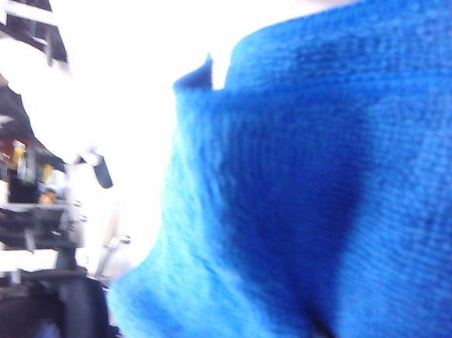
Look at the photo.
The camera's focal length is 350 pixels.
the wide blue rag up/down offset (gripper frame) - up: 2.7 cm
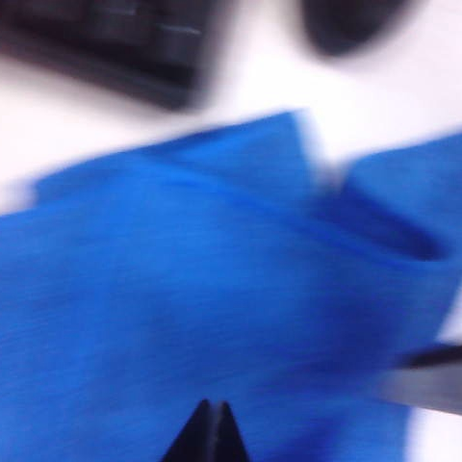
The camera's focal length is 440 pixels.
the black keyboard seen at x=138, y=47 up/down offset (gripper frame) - up: 6.4 cm
